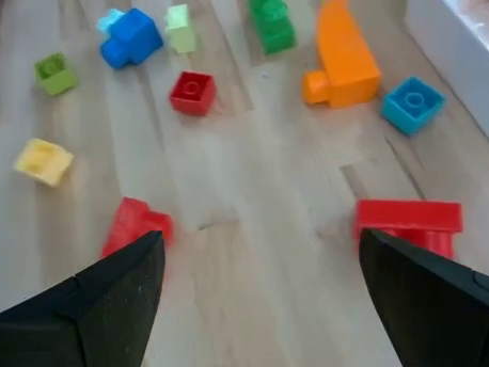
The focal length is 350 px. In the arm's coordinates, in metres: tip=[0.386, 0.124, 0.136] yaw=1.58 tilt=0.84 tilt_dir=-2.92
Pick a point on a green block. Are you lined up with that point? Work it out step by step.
Green block: at (54, 75)
Where the gripper would land if it went straight down: (300, 308)
Gap right in the picture ≈ -0.220 m
Gap up in the picture ≈ 0.219 m
Picture right, in the arm's axes = (cos(yaw), sin(yaw)) = (cos(1.58), sin(1.58)) = (-0.009, 1.000)
Picture up, in the arm's axes = (-sin(yaw), cos(yaw)) = (-1.000, -0.009)
Move = gap right · picture right + gap up · picture up = -0.220 · (-0.009, 1.000) + 0.219 · (-1.000, -0.009) = (-0.217, -0.222) m
New position = tip + move = (0.386, 0.124) + (-0.217, -0.222) = (0.169, -0.098) m
Length of the move = √((-0.217)² + (-0.222)²) = 0.310 m
Lined up (within 0.02 m)? 0.310 ≥ 0.02, so no
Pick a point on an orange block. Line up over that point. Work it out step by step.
Orange block: at (344, 84)
Where the gripper would land if it went straight down: (300, 308)
Gap right in the picture ≈ 0.048 m
Gap up in the picture ≈ 0.164 m
Picture right, in the arm's axes = (cos(yaw), sin(yaw)) = (cos(1.58), sin(1.58)) = (-0.009, 1.000)
Picture up, in the arm's axes = (-sin(yaw), cos(yaw)) = (-1.000, -0.009)
Move = gap right · picture right + gap up · picture up = 0.048 · (-0.009, 1.000) + 0.164 · (-1.000, -0.009) = (-0.164, 0.047) m
New position = tip + move = (0.386, 0.124) + (-0.164, 0.047) = (0.222, 0.171) m
Length of the move = √((-0.164)² + 0.047²) = 0.171 m
Lined up before the move (within 0.02 m)? 0.171 ≥ 0.02, so no
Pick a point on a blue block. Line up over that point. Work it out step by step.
Blue block: at (413, 102)
Where the gripper would land if it went straight down: (300, 308)
Gap right in the picture ≈ 0.099 m
Gap up in the picture ≈ 0.149 m
Picture right, in the arm's axes = (cos(yaw), sin(yaw)) = (cos(1.58), sin(1.58)) = (-0.009, 1.000)
Picture up, in the arm's axes = (-sin(yaw), cos(yaw)) = (-1.000, -0.009)
Move = gap right · picture right + gap up · picture up = 0.099 · (-0.009, 1.000) + 0.149 · (-1.000, -0.009) = (-0.150, 0.098) m
New position = tip + move = (0.386, 0.124) + (-0.150, 0.098) = (0.236, 0.222) m
Length of the move = √((-0.150)² + 0.098²) = 0.179 m
Lined up before the move (within 0.02 m)? 0.179 ≥ 0.02, so no
